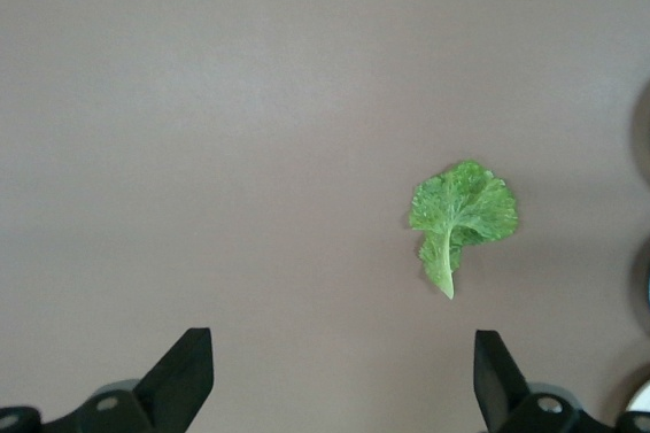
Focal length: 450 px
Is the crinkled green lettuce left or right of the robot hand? right
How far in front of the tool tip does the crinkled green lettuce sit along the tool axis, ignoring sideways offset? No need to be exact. approx. 0.40 metres
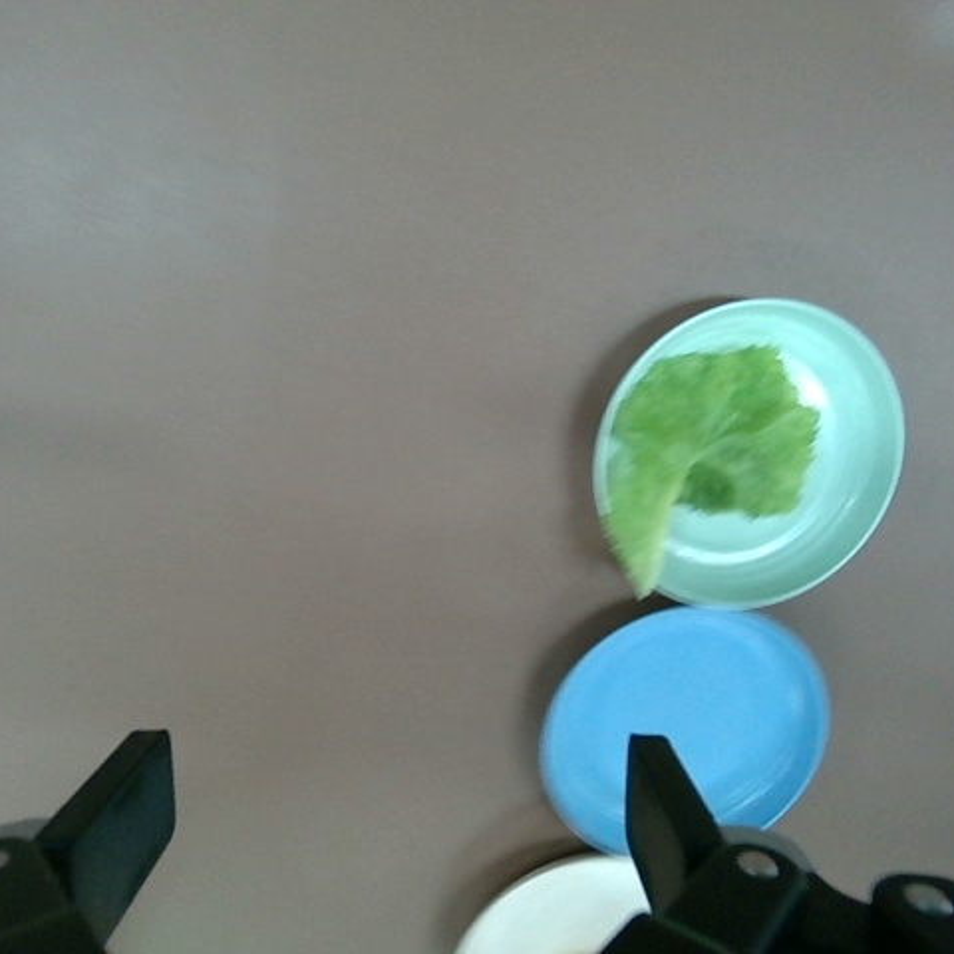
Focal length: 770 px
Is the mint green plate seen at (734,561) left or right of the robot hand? right
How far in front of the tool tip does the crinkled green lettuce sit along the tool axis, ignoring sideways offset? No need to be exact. approx. 0.32 metres
